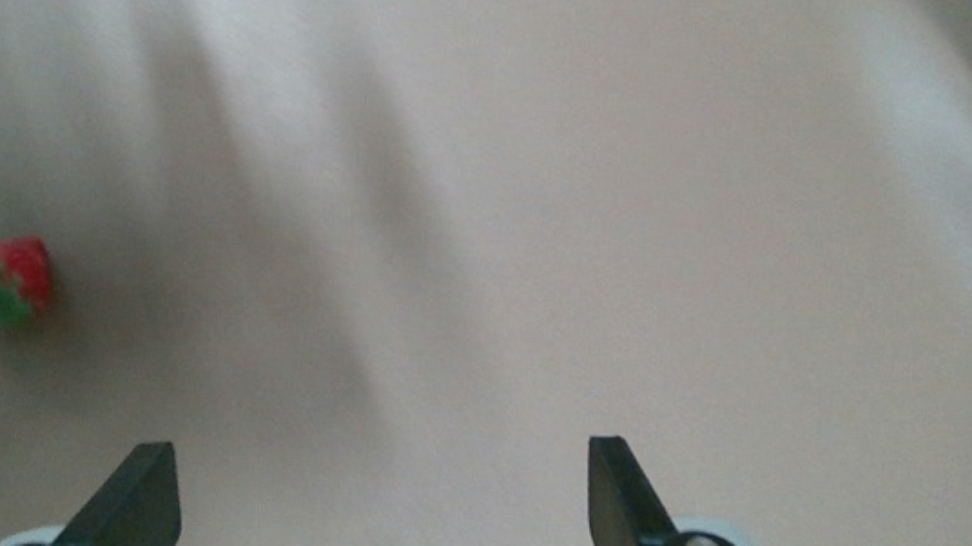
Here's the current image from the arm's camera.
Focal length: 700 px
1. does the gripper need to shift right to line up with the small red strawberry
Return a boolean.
false
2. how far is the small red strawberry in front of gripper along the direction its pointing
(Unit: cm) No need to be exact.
11 centimeters
